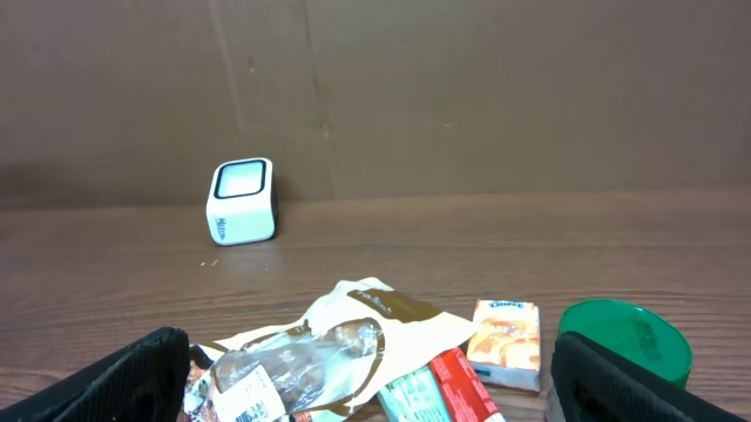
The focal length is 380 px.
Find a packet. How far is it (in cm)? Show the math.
Location: (505, 344)
Opposite edges: (469, 343), (539, 347)
Size in the image = √((539 - 469)² + (347 - 343)²) = 70 px
Actual size ≈ 5.2 cm
Distance from the camera = focal length × actual size / size in the image = 380 × 5.2 / 70 = 28.2 cm
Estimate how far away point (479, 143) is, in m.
0.581
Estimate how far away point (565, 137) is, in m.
0.558
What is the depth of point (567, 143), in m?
0.562
